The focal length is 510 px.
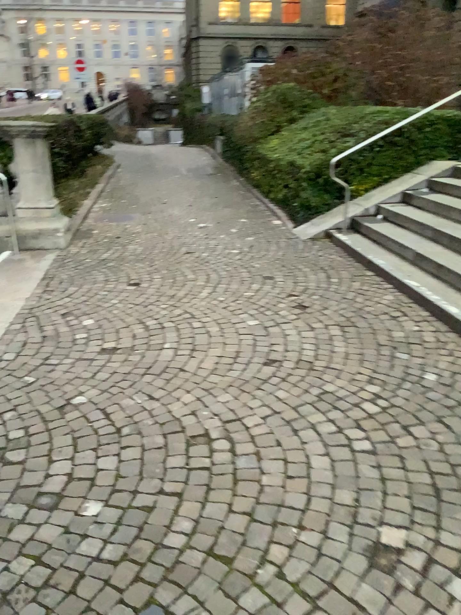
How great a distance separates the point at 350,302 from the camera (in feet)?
14.4

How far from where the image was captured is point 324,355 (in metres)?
3.46

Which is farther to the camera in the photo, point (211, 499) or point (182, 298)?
point (182, 298)

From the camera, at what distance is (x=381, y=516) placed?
2.05m

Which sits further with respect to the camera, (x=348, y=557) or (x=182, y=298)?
(x=182, y=298)

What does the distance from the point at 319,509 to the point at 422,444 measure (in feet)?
2.42

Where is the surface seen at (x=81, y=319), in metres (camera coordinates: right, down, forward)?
(-1.20, 0.15, 4.13)

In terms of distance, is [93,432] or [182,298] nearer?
[93,432]

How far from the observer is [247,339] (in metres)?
3.72

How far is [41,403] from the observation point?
293 centimetres

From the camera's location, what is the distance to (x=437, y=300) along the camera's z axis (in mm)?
4125

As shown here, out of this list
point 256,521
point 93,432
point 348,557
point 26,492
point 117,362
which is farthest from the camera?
point 117,362

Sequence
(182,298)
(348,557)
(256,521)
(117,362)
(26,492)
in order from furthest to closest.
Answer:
(182,298) > (117,362) > (26,492) > (256,521) > (348,557)

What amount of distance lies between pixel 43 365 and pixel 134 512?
63.1 inches

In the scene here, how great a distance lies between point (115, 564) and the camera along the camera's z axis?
6.08 ft

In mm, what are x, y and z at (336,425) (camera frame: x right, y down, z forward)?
(562, 655, 2672)

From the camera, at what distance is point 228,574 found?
1.80 meters

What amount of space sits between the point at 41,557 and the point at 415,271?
393cm

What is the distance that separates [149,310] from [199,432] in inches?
73.3

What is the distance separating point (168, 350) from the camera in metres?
3.55

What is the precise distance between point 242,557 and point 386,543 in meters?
0.55

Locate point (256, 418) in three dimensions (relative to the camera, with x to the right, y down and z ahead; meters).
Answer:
(0.15, 0.63, 2.74)

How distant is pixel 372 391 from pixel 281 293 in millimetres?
1765
